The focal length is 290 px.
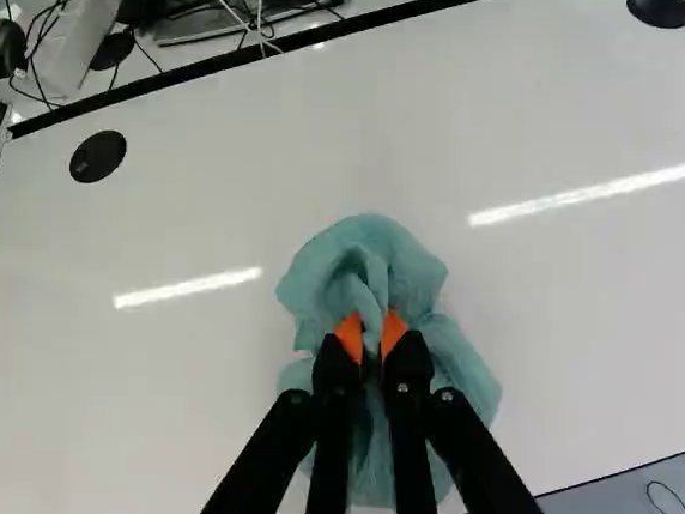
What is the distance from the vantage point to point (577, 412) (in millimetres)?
224

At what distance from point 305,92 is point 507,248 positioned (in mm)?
337

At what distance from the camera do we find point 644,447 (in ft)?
0.673

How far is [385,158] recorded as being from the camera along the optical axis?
1.166 ft

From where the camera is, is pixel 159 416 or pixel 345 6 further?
pixel 345 6

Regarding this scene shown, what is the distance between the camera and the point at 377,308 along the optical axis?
0.524 ft

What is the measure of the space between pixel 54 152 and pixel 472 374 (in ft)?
2.070

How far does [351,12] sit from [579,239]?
0.457 m

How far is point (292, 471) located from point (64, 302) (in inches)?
15.84

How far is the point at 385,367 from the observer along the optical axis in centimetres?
13.1

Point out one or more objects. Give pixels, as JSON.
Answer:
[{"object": "green towel", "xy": [376, 258]}]

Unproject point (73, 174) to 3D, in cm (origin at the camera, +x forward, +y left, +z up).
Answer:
(43.8, 37.9, 11.6)

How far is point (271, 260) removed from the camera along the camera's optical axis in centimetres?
33.4

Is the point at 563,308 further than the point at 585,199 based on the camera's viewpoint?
No

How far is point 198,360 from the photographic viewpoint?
0.308 metres

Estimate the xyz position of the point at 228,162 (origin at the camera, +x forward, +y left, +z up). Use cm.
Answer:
(39.6, 14.8, 12.3)

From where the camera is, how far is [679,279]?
24.4 centimetres
